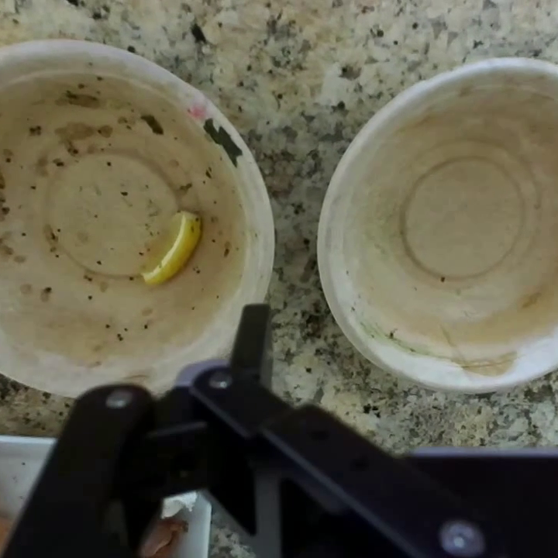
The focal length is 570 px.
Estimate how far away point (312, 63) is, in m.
0.353
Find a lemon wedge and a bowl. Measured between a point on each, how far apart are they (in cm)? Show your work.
Lemon wedge: pixel (176, 248), depth ≈ 36.1 cm
Bowl: pixel (17, 294), depth ≈ 36.4 cm
Offset in the image plane ≈ 10.7 cm
Depth offset = 36.4 − 36.1 = 0.3 cm
Distance = √(offset in the image plane² + depth offset²) = √(10.7² + 0.3²) = 10.7 cm
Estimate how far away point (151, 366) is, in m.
0.362
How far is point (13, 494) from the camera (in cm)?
41.5
